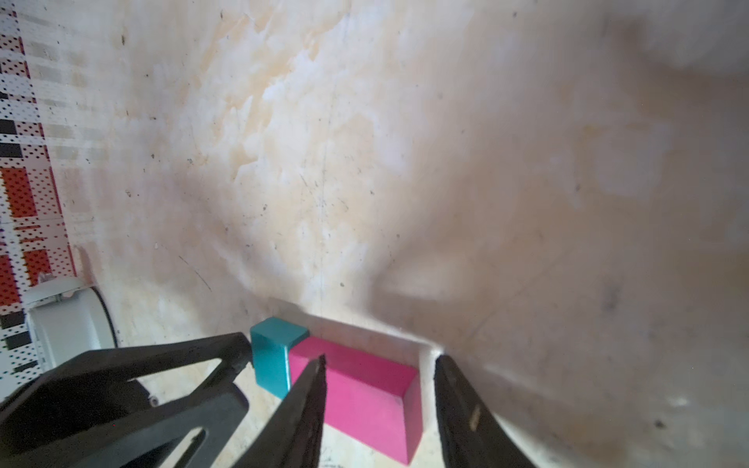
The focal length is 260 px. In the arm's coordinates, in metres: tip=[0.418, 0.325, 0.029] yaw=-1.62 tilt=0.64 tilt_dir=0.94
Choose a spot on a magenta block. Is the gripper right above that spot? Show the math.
Magenta block: at (364, 397)
Going straight down, the gripper lands at: (386, 369)
Offset right in the image ≈ -0.007 m
Offset up in the image ≈ -0.009 m
Image right, in the arm's axes = (cos(yaw), sin(yaw)) = (cos(-1.62), sin(-1.62)) = (-0.049, -0.999)
Image up, in the arm's axes = (-sin(yaw), cos(yaw)) = (0.999, -0.049)
Move = offset right × image right + offset up × image up = -0.007 × (-0.049, -0.999) + (-0.009) × (0.999, -0.049) = (-0.009, 0.007) m
New position = tip + move = (0.418, 0.325) + (-0.009, 0.007) = (0.409, 0.332) m
Distance to move = √((-0.009)² + 0.007²) = 0.011 m
Lined up (within 0.02 m)? 0.011 < 0.02, so yes
